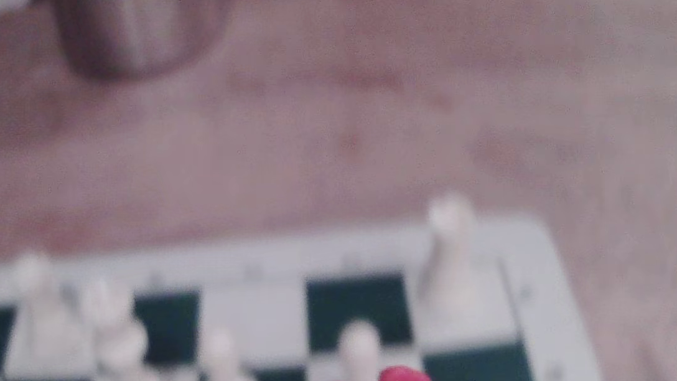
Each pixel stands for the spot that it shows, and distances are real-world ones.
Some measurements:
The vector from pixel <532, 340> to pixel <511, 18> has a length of 8.3 in.
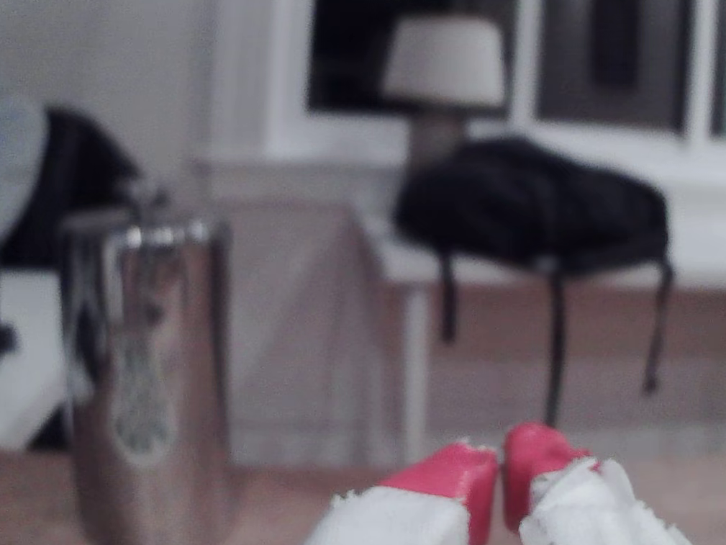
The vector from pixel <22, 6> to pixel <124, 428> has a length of 58.5 in.
